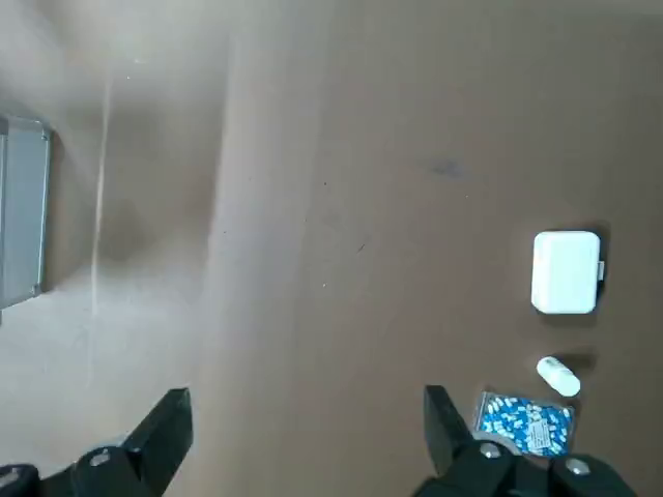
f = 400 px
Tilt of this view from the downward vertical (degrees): 9
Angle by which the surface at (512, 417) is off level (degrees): 8
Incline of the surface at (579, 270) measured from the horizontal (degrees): 1
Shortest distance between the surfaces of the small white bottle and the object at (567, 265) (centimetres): 7.5
